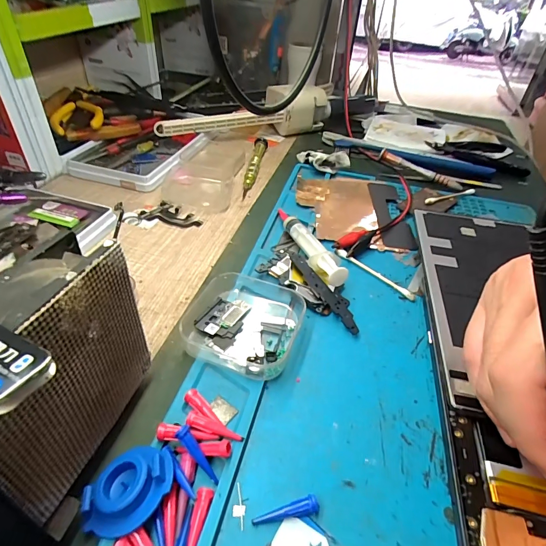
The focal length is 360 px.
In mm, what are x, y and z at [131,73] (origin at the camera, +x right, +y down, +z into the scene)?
(-182, -257, 465)

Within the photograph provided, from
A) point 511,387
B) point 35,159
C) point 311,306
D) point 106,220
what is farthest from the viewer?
point 35,159

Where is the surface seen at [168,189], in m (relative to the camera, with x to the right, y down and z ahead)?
(-0.103, -0.082, 0.355)

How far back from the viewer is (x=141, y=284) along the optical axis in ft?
0.835

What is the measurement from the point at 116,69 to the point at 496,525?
57.0cm

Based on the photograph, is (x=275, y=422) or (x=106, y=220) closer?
(x=275, y=422)

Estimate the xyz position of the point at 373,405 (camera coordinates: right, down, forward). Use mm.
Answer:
(54, 70, 192)

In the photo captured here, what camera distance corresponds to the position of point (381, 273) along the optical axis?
0.894 feet

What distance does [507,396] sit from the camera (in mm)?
133

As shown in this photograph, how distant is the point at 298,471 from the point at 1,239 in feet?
0.871

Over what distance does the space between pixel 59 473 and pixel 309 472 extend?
0.339 ft

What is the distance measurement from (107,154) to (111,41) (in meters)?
0.169

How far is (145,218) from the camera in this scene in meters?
0.315

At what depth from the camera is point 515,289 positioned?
0.150 meters

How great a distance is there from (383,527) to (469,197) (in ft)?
1.062

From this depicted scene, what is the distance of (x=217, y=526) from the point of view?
5.60 inches

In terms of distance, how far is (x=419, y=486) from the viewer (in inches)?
6.39

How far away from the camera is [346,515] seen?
0.152 meters

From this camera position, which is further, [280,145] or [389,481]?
[280,145]

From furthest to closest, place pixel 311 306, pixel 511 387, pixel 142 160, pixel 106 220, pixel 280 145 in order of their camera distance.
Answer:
pixel 280 145 > pixel 142 160 > pixel 106 220 > pixel 311 306 > pixel 511 387

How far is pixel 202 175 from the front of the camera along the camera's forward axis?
0.373 meters

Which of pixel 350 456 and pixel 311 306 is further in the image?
pixel 311 306

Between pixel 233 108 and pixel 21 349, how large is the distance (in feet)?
1.605
